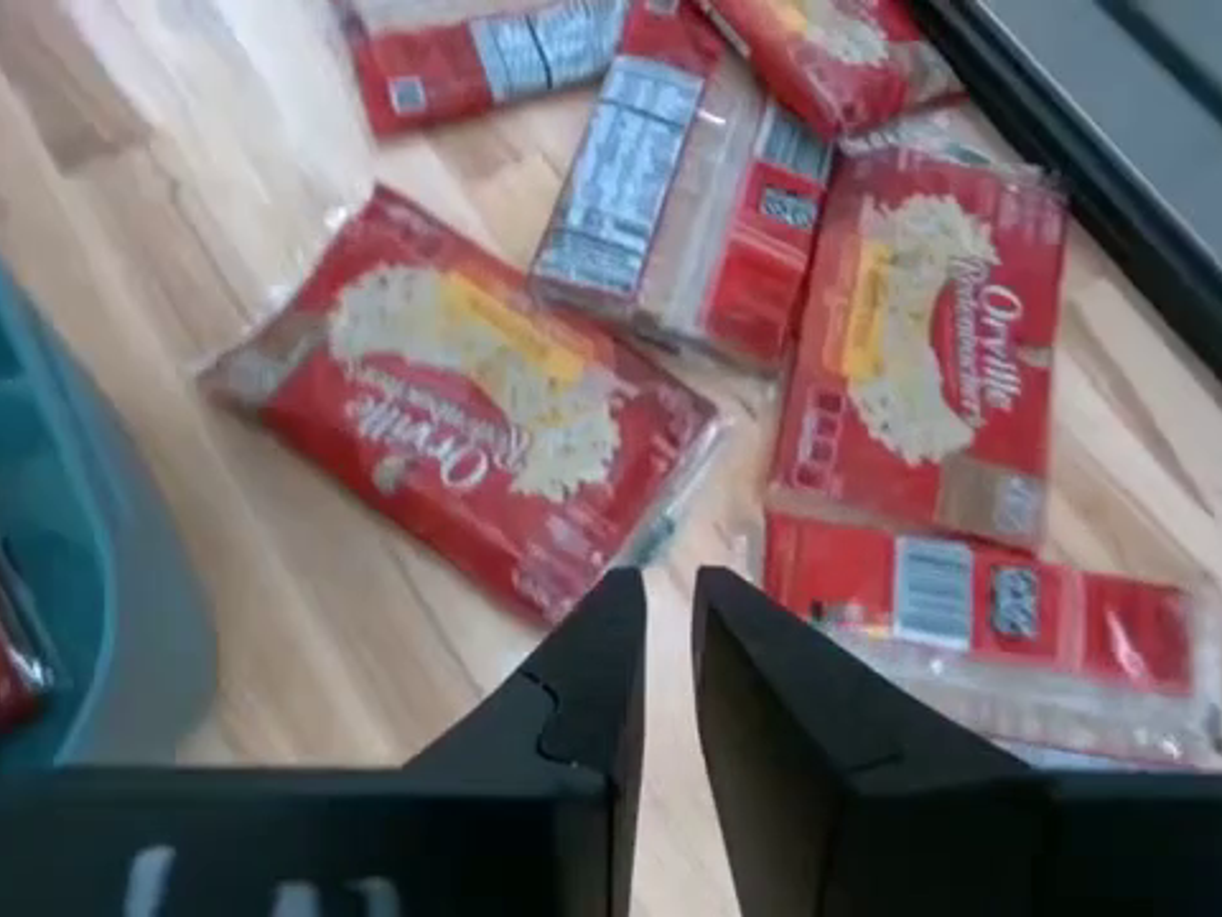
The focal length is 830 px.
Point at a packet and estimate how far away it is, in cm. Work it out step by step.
Location: (449, 54)
Edge pixels: (355, 67), (604, 67)
Size in the image = 604 - 355 = 249 px
Physical size ≈ 10.4 cm
Depth = focal length * physical size / size in the image = 830 * 10.4 / 249 = 34.7 cm
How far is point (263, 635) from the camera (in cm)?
27.9
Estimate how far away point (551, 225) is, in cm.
31.5
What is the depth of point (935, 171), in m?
0.35
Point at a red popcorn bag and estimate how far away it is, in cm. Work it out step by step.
Location: (500, 429)
Edge pixels: (304, 287), (654, 536)
Size in the image = sqrt((654 - 304)^2 + (536 - 287)^2) = 430 px
Physical size ≈ 15.8 cm
Depth = focal length * physical size / size in the image = 830 * 15.8 / 430 = 30.5 cm
